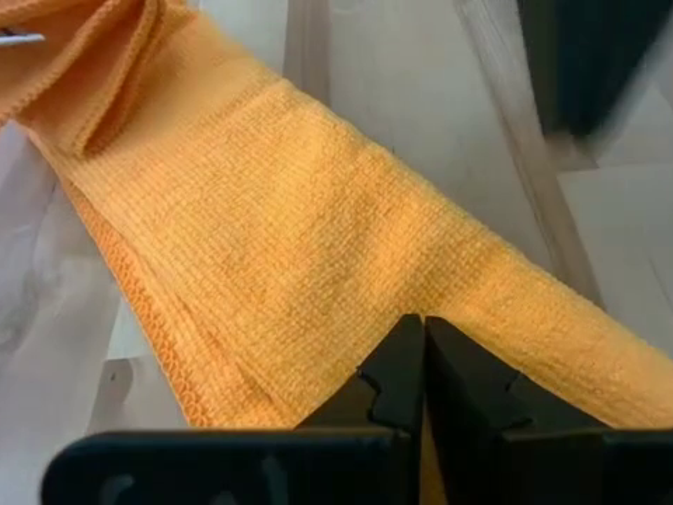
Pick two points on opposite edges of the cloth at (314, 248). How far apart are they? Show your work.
True span ~ 8.9 cm
Endpoints: (189, 420), (386, 152)
Span in the image = sqrt((386 - 189)**2 + (420 - 152)**2) = 333 px
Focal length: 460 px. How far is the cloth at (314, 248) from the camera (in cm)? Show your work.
Depth = focal length * true span / span in the image = 460 * 8.9 / 333 = 12.3 cm
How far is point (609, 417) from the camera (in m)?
0.094
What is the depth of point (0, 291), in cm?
13.7
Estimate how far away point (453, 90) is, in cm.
16.2
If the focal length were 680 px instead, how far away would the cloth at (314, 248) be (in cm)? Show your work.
Depth = focal length * true span / span in the image = 680 * 8.9 / 333 = 18.2 cm
